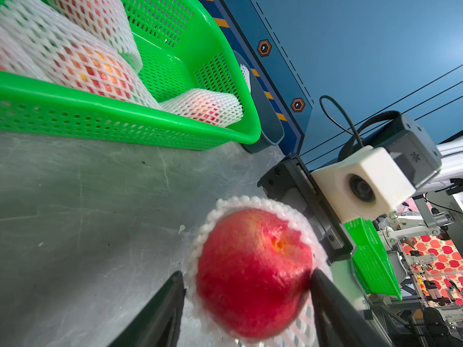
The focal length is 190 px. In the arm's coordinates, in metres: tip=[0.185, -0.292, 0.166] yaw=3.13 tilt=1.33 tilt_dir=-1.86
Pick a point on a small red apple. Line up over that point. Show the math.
Small red apple: pixel (253, 270)
Going straight down, the gripper lands at: (249, 280)
Offset right in the picture ≈ -0.014 m (as if seen from straight overhead; perspective puts the point's pixel right of the landing spot)
Offset up in the picture ≈ -0.001 m
Picture right, in the arm's axes = (cos(yaw), sin(yaw)) = (cos(3.13), sin(3.13)) = (-1.000, 0.012)
Picture up, in the arm's axes = (-sin(yaw), cos(yaw)) = (-0.012, -1.000)
Move = offset right * picture right + offset up * picture up = -0.014 * (-1.000, 0.012) + (-0.001) * (-0.012, -1.000) = (0.014, 0.001) m
Goal = tip + move = (0.185, -0.292) + (0.014, 0.001) = (0.199, -0.291) m
Length of the move = sqrt(0.014^2 + 0.001^2) = 0.014 m
Lined up already (within 0.02 m)? 0.014 < 0.02, so yes
